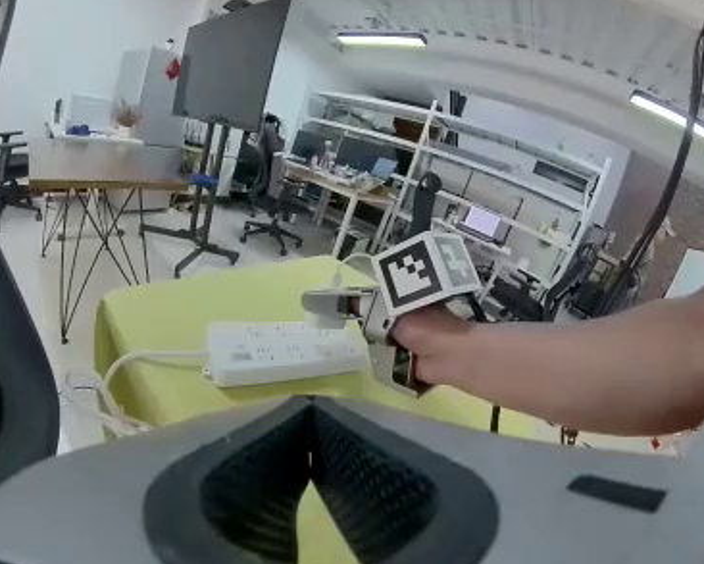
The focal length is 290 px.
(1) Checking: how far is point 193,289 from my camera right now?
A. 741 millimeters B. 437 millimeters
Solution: B
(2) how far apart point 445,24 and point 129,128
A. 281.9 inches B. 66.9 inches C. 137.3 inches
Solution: C
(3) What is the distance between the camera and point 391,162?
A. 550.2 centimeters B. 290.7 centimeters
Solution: B
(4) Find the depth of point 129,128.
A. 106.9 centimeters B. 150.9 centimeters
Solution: B
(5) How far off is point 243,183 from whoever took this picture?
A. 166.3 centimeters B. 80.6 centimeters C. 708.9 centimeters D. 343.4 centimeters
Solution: D
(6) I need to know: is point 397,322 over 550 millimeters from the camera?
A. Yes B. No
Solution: B
